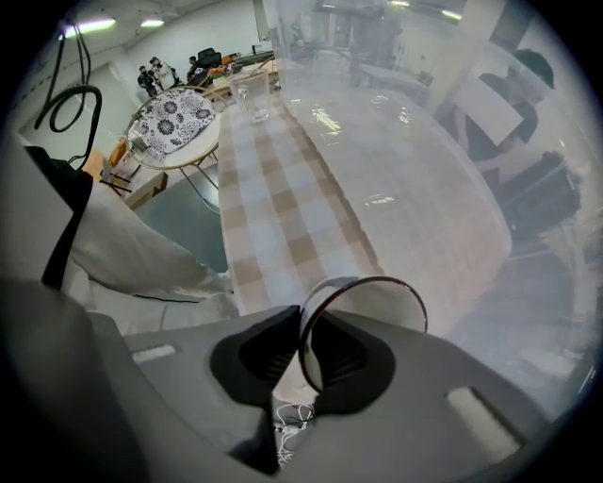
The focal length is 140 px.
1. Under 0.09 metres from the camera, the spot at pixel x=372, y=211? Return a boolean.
False
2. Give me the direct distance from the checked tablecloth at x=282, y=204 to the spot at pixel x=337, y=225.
0.081 metres
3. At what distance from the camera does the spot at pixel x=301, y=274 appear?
0.164 metres
